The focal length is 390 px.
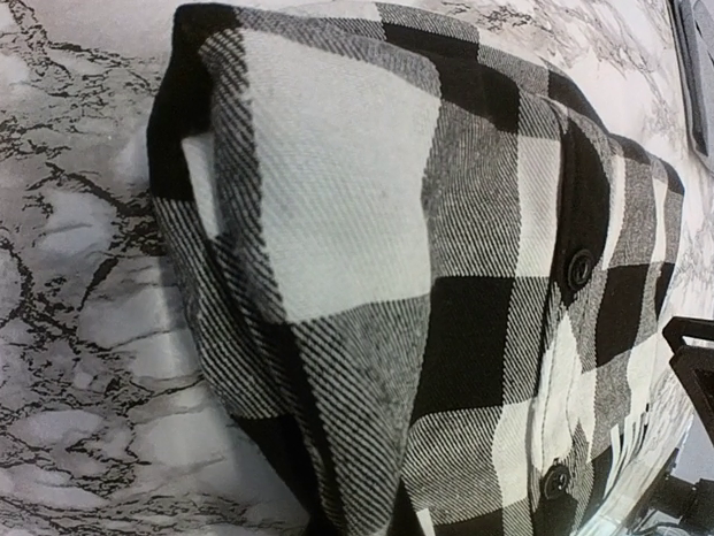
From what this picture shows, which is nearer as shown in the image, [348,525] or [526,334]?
[348,525]

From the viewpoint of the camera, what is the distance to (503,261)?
8.8cm

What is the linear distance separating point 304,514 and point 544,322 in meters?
0.098

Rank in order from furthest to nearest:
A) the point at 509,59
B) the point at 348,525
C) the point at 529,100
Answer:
the point at 509,59
the point at 529,100
the point at 348,525

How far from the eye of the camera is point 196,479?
0.092m

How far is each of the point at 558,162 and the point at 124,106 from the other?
10.8 cm

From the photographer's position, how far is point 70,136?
0.229 feet

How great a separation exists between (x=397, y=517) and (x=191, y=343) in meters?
0.063

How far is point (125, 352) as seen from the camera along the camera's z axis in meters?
0.082

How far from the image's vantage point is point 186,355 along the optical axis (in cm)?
8.9

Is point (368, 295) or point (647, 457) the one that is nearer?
point (368, 295)

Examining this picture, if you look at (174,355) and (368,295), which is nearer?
(368,295)

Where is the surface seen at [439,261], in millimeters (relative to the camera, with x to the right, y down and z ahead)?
(17, -1, 80)

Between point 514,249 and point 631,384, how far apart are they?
0.376 ft

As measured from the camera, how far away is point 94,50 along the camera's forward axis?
69 mm

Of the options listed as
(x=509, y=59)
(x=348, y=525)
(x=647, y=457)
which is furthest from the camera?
(x=647, y=457)

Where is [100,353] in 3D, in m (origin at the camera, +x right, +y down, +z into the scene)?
(-0.062, 0.020, 0.078)

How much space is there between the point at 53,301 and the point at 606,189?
15.4cm

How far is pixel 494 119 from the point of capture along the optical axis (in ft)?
0.263

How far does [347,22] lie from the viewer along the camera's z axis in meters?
0.084

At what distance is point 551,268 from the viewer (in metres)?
0.096

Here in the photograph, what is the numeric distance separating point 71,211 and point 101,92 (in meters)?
0.029

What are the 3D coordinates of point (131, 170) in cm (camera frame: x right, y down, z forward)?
(-5.2, -2.3, 7.8)
